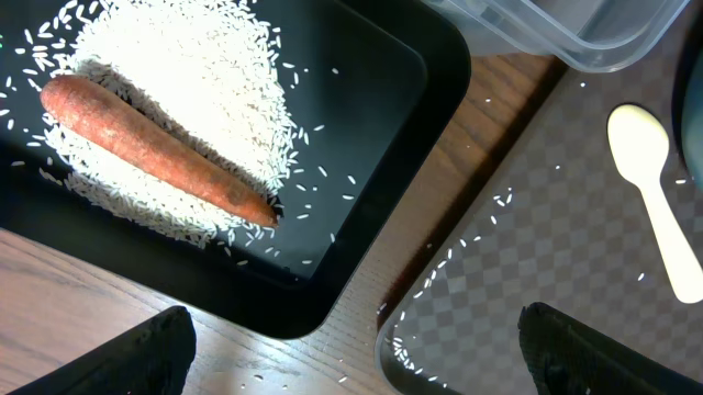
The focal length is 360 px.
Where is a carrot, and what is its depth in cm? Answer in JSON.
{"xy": [84, 105], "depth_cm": 16.8}
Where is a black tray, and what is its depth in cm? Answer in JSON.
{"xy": [385, 104], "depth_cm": 20.6}
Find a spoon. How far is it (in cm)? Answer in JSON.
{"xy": [638, 137], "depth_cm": 22.1}
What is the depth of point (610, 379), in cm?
6.1
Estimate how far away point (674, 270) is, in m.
0.25
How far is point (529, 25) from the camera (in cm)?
18.7
